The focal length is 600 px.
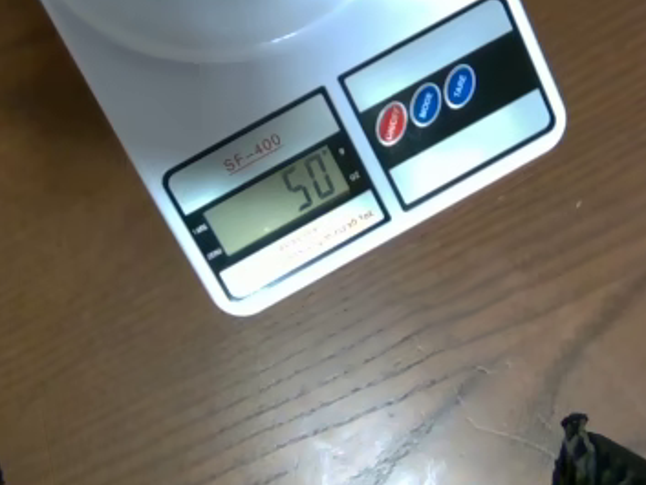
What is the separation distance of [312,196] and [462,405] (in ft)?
0.354

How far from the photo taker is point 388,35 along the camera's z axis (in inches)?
8.53

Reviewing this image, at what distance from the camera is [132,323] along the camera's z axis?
232 millimetres

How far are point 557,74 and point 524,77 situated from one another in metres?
0.030

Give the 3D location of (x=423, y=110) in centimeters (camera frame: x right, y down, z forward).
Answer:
(3.6, -4.8, 22.3)

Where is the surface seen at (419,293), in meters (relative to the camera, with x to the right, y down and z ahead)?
(0.039, 0.021, 0.245)

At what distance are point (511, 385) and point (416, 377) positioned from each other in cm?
4.0

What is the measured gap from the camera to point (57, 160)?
0.743ft

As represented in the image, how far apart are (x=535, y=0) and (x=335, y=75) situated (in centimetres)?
9.3

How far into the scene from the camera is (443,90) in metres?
0.223

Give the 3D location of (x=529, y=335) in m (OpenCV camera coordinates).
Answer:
(0.085, 0.039, 0.251)

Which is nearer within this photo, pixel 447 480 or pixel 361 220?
pixel 361 220

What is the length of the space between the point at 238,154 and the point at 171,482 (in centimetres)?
13.5

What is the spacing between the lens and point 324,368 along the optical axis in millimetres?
242

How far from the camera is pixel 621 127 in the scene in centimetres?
25.1

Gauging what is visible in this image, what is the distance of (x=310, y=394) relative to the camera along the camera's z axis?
0.241 meters

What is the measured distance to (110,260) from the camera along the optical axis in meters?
0.230

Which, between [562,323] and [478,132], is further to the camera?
[562,323]

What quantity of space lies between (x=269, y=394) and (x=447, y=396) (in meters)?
0.073

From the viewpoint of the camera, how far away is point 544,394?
253mm

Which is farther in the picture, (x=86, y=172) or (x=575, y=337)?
(x=575, y=337)
